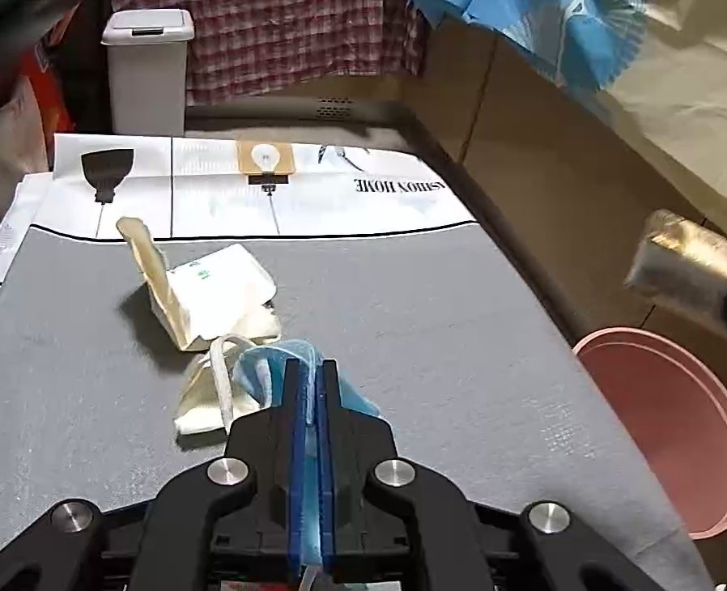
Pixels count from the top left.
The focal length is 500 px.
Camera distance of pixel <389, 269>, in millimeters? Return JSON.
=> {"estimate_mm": 429}
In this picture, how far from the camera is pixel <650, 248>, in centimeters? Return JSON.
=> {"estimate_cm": 17.1}
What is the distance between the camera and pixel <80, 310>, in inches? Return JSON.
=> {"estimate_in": 12.5}
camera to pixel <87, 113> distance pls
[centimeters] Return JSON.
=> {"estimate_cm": 96.7}
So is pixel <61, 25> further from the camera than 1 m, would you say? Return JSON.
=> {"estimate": false}
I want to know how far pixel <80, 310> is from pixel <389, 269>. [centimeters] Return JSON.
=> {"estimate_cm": 25.3}
